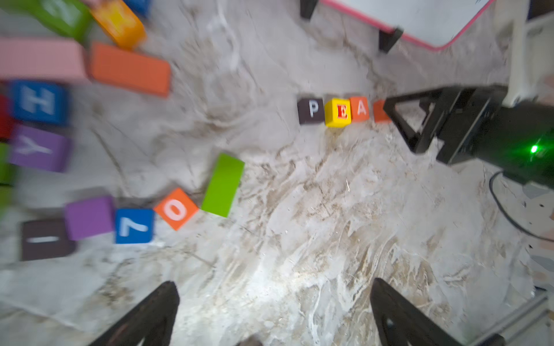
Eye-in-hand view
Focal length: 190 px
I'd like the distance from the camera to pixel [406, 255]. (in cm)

31.1 cm.

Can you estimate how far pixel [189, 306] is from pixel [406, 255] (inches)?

12.6 in.

